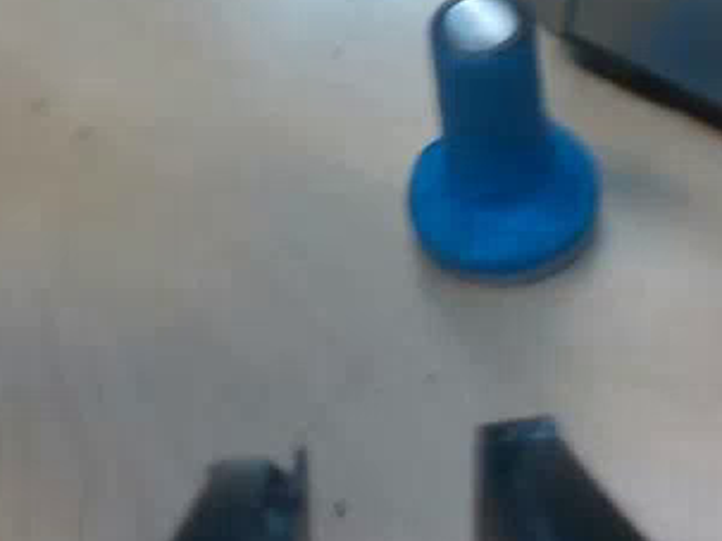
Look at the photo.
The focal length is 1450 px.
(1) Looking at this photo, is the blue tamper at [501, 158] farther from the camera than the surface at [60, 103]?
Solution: No.
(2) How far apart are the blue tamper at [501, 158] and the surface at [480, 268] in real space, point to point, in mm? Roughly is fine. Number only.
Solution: 30
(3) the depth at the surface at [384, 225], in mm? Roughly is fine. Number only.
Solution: 394
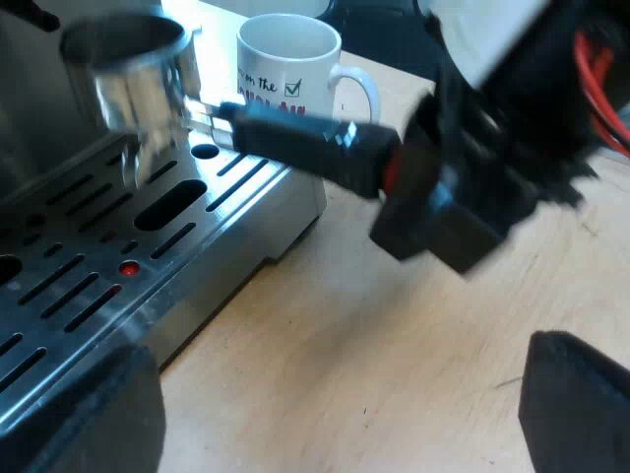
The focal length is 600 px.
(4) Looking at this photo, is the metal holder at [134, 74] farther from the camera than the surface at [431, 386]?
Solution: No.
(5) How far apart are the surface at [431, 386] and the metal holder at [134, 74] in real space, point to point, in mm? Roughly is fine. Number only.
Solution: 235
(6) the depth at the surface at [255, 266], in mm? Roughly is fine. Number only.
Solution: 375
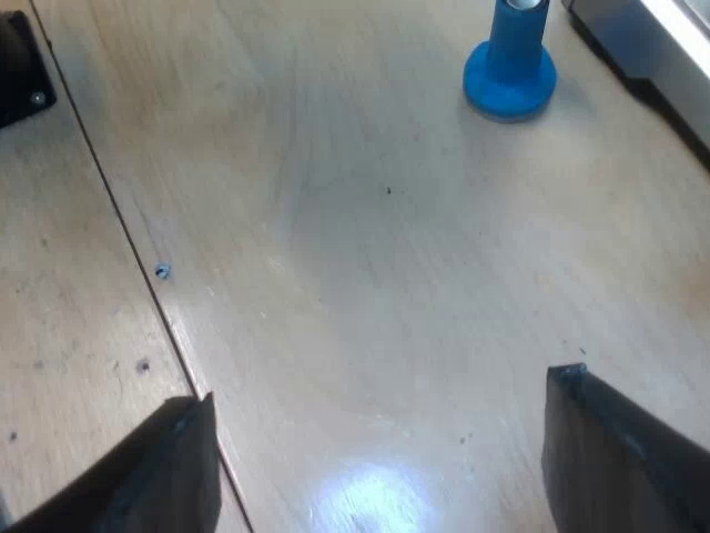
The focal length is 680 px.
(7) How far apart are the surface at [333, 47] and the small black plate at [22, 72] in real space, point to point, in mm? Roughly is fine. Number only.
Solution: 186
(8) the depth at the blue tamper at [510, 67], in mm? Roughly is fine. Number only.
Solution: 355
